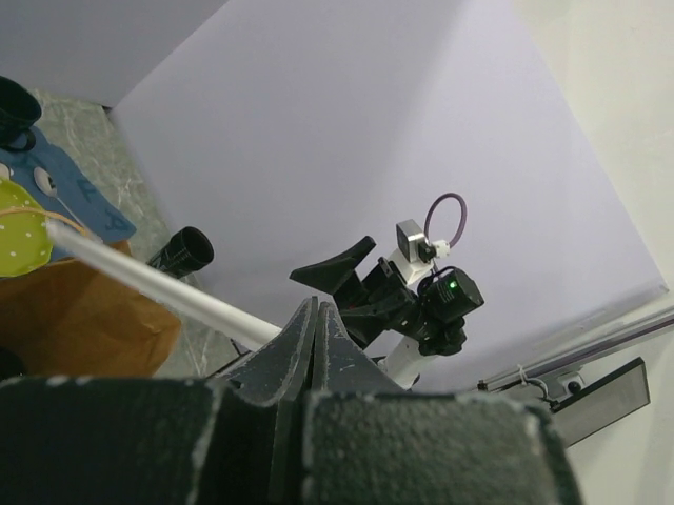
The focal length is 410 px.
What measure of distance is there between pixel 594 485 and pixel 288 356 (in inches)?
42.77

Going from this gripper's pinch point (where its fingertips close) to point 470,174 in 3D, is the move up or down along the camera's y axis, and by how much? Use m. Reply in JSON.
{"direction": "up", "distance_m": 0.180}

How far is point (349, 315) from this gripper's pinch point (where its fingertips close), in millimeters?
337

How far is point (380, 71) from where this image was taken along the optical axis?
84.4 centimetres

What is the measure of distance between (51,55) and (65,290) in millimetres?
648

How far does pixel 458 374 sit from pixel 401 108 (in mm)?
576

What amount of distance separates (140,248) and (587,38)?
39.22 inches

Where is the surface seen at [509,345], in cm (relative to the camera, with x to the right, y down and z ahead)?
(36.1, 18.8, 85.4)

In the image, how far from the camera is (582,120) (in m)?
0.800

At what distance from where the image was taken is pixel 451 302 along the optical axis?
524mm

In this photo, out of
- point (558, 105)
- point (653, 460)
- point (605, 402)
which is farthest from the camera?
point (653, 460)

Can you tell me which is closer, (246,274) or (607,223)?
(607,223)

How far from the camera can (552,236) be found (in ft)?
2.633

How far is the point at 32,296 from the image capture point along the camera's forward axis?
43.3 centimetres

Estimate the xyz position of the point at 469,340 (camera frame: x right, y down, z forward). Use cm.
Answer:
(28.4, 18.1, 87.5)

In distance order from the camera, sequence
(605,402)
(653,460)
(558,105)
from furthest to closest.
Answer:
(653,460), (558,105), (605,402)

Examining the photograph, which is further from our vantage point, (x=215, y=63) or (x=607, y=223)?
(x=215, y=63)

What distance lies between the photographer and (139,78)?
0.998 meters

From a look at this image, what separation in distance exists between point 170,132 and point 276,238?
381mm

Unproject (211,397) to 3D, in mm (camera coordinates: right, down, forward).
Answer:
(-11, 12, 36)

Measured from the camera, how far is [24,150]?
0.724m

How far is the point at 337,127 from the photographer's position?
2.897 feet

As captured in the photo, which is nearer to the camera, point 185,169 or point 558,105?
point 558,105

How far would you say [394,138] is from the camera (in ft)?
2.803

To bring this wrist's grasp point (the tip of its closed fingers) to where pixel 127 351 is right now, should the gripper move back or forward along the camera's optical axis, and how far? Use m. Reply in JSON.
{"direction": "forward", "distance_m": 0.307}

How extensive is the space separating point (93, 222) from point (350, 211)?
0.518 metres

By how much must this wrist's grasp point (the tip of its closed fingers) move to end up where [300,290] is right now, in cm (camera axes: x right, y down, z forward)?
(-7.5, 6.5, 80.7)
